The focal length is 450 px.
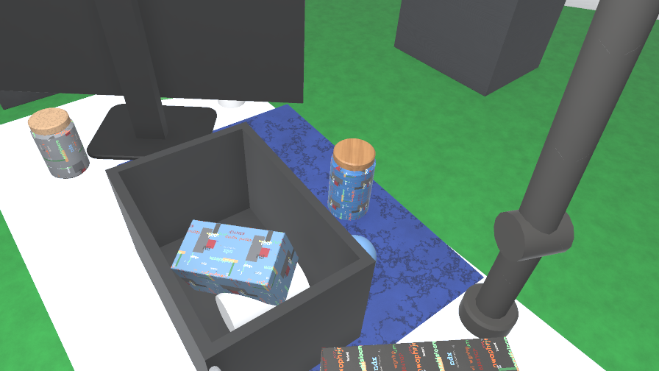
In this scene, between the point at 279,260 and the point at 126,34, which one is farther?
the point at 126,34

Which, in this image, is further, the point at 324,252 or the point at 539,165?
the point at 324,252

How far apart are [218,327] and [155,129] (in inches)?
16.86

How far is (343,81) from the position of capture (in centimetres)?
249.3

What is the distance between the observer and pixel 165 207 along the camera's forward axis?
65.7cm

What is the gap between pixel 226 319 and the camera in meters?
0.581

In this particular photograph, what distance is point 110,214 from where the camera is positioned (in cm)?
74.6

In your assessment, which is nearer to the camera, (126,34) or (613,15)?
(613,15)

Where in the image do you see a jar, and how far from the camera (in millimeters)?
[59, 143], 743 millimeters

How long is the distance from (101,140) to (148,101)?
5.29 inches

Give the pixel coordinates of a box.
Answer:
[237, 261]

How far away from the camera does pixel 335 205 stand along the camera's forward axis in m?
0.746

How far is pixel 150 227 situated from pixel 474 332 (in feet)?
1.581

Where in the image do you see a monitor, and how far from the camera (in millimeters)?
(154, 61), 790 millimeters

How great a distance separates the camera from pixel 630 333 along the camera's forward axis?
4.838 ft

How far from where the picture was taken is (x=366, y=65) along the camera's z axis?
263.5 centimetres

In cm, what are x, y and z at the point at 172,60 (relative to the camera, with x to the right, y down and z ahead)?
(-27.3, -21.7, 78.9)

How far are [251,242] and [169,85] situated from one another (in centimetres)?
42.6

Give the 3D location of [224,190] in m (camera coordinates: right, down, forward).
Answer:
(-0.164, 0.007, 0.708)

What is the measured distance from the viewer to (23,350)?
1326 mm
